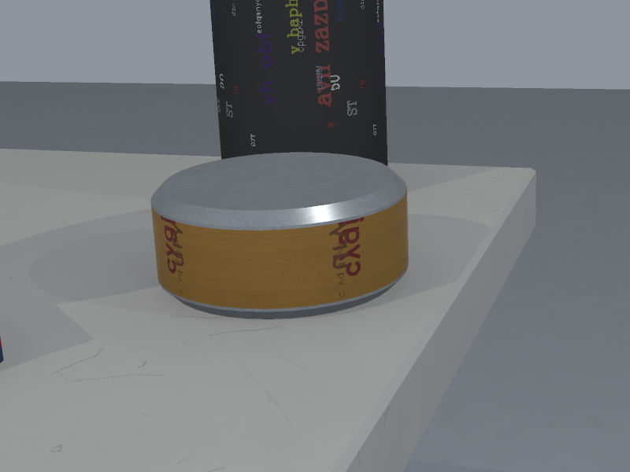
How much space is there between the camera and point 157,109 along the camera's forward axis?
4.662m

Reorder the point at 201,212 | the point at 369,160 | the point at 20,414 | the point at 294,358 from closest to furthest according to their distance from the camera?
the point at 20,414
the point at 294,358
the point at 201,212
the point at 369,160

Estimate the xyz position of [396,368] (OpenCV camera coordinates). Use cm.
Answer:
(2.2, 3.6, 29.9)

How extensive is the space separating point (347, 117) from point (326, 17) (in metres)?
0.041

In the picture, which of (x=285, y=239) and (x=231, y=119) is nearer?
(x=285, y=239)

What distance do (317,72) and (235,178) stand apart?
87 mm

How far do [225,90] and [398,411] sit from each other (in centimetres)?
20.2

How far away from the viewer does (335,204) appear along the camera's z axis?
33.2 cm

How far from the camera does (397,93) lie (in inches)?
188.18

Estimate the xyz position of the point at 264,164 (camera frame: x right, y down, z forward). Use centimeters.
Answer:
(-1.8, -2.5, 38.5)

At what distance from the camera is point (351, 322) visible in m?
0.333

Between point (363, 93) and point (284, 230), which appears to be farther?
point (363, 93)

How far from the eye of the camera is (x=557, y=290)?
236.1cm

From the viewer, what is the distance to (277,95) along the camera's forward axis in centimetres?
43.8

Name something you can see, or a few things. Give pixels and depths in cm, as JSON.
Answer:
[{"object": "can", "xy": [280, 234], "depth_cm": 32.6}]

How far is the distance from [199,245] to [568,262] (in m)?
2.288

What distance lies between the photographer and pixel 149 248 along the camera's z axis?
41.4cm

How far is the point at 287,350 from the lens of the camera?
1.031 feet
